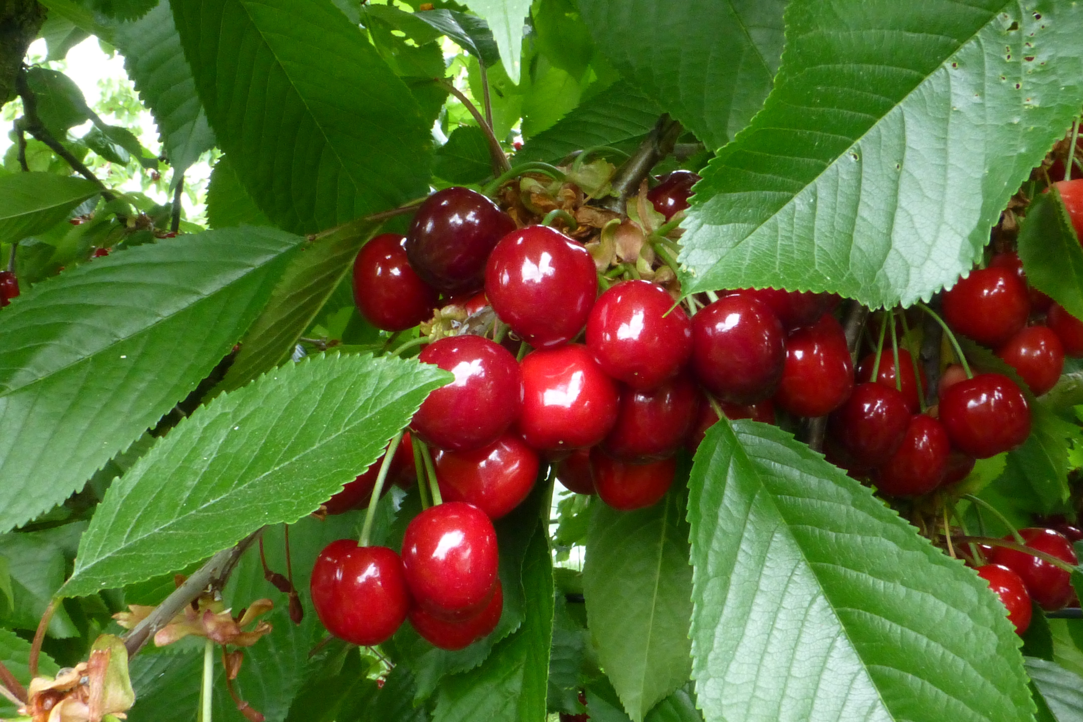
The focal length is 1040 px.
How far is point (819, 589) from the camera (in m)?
0.212
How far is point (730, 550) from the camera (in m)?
0.218
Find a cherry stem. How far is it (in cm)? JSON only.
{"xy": [379, 487], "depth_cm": 22.1}
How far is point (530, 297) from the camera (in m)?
0.216
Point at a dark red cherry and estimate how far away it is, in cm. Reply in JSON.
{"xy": [542, 286], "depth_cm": 21.6}
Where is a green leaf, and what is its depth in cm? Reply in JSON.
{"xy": [248, 465], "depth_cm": 19.0}
